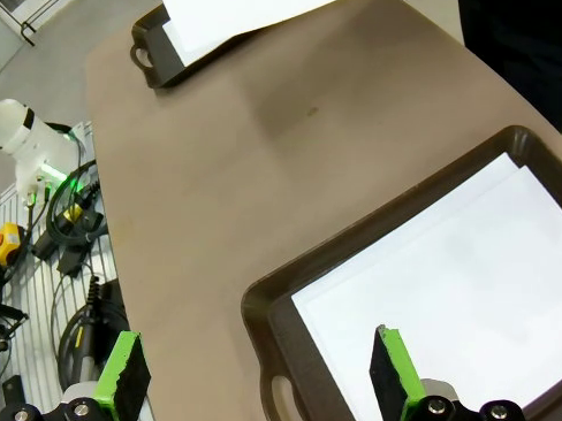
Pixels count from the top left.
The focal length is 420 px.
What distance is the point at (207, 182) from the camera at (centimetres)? I'd say 57.3 centimetres.
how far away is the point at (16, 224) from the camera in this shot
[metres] 0.883 metres.
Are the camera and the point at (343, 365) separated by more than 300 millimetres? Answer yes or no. yes
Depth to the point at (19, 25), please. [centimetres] Maybe 398.9 centimetres.
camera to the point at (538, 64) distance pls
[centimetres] 58.6 centimetres or so.
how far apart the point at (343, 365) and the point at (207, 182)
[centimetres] Approximately 31.1 centimetres.
